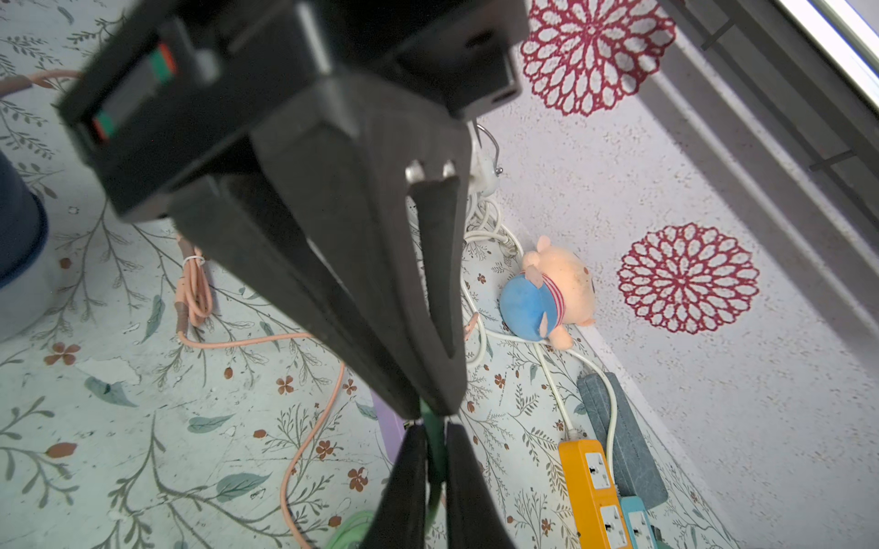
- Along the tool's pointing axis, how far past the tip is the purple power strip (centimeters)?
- 12.7 cm
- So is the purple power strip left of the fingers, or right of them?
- Left
